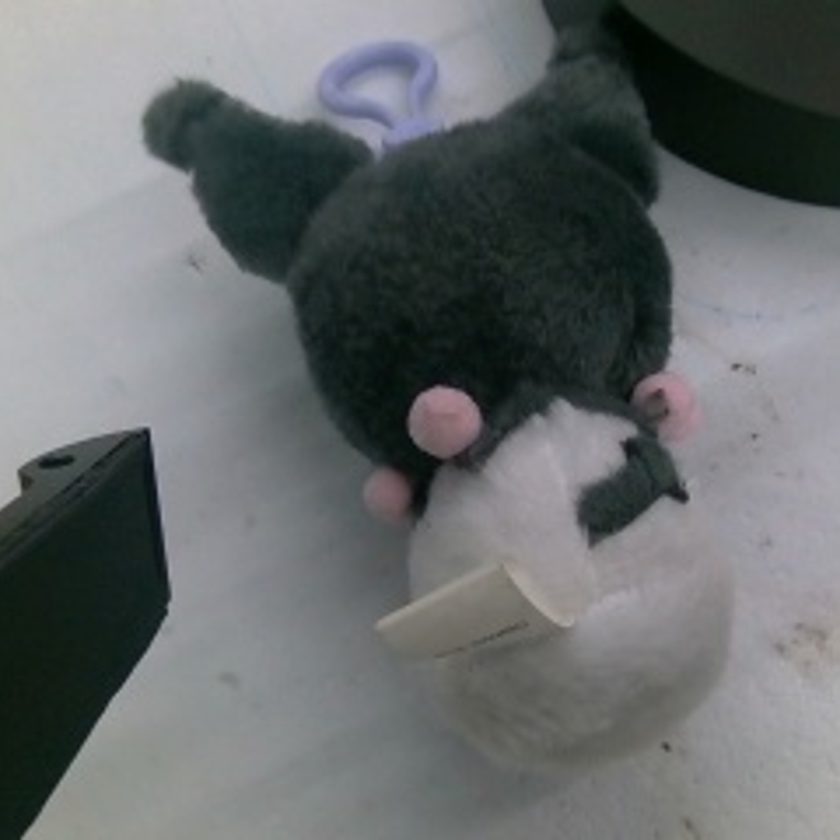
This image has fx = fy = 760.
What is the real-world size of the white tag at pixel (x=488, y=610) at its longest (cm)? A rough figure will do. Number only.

2

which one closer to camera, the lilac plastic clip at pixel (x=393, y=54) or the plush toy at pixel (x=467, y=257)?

plush toy

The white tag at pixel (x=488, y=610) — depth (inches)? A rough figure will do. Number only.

3

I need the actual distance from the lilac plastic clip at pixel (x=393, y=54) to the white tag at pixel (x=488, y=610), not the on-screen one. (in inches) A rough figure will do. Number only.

6

